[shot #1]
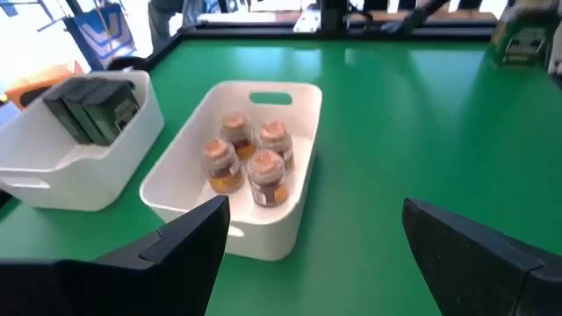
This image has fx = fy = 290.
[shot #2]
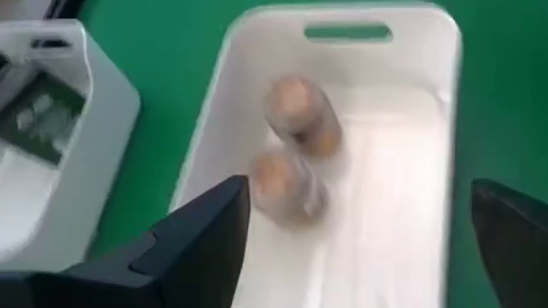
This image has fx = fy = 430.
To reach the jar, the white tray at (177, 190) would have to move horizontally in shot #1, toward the right.
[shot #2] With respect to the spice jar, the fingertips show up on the right side of the frame.
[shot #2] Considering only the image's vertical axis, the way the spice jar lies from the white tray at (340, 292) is up.
